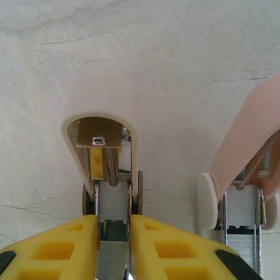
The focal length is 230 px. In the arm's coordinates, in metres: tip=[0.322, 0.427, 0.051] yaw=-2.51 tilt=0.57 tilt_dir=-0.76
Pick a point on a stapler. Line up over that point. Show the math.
Stapler: pixel (101, 96)
Where the gripper would land: (116, 219)
Error right in the image ≈ 0.001 m
Error up in the image ≈ 0.042 m
Image right, in the arm's axes = (cos(yaw), sin(yaw)) = (cos(-2.51), sin(-2.51)) = (-0.807, -0.590)
Image up, in the arm's axes = (-sin(yaw), cos(yaw)) = (0.590, -0.807)
Move = error right × image right + error up × image up = 0.001 × (-0.807, -0.590) + 0.042 × (0.590, -0.807) = (0.024, -0.034) m
Goal = tip + move = (0.322, 0.427) + (0.024, -0.034) = (0.346, 0.393) m
Length of the move = √(0.024² + (-0.034)²) = 0.042 m
Lined up before moving (within 0.02 m)? 0.042 ≥ 0.02, so no
